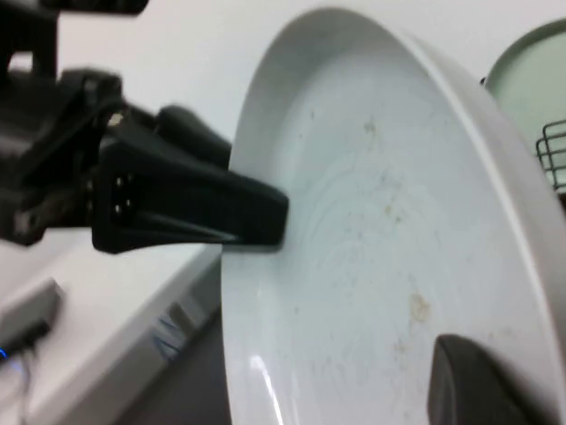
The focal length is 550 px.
> What's the z-distance of the point at column 102, row 367 from the camera?
A: 78.9 centimetres B: 163.8 centimetres C: 38.0 centimetres D: 18.3 centimetres
A
> What's the depth of the point at column 105, row 36 in this frame?
A: 102.5 centimetres B: 210.1 centimetres C: 50.0 centimetres
A
> Let me know the depth of the point at column 51, row 399.
A: 119.3 centimetres B: 74.3 centimetres C: 191.6 centimetres D: 46.3 centimetres
B
> How far back is the point at column 231, row 84 relative to the point at column 41, row 213, as seen by the camera?
A: 73.4 centimetres B: 156.3 centimetres C: 332.5 centimetres D: 707.4 centimetres
A
> The point at column 152, row 51 is less than 41 centimetres from camera, true?
A: No B: Yes
A
> What depth would a depth sensor at the camera report for the point at column 147, row 227?
A: 31.0 centimetres B: 15.0 centimetres C: 21.6 centimetres
C
> I'm wondering how far the point at column 105, row 36 is from the point at column 51, row 399.
A: 63.8 centimetres B: 128.3 centimetres
A
